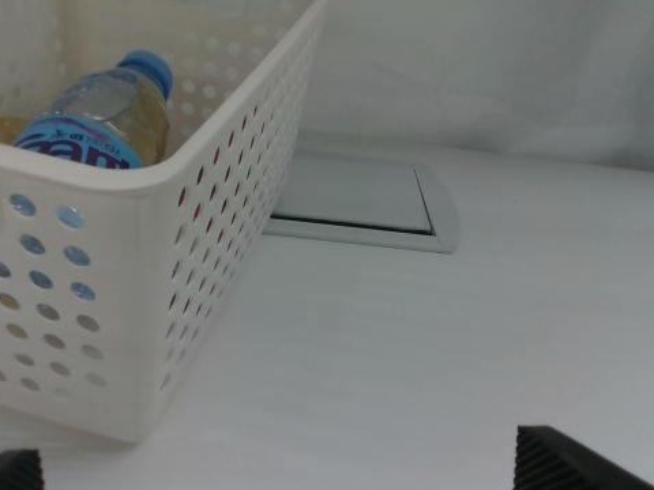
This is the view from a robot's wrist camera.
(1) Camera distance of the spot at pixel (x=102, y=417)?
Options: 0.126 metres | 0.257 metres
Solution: 0.257 metres
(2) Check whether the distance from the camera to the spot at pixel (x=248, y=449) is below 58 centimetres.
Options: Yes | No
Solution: Yes
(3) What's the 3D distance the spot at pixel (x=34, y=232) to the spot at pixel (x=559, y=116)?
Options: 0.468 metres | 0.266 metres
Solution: 0.468 metres
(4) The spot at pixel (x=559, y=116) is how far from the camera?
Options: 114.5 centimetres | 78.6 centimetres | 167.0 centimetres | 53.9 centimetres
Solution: 53.9 centimetres
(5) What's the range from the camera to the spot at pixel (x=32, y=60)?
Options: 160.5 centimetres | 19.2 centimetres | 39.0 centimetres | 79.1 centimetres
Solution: 39.0 centimetres
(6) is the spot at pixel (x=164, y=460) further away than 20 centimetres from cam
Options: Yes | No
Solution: Yes
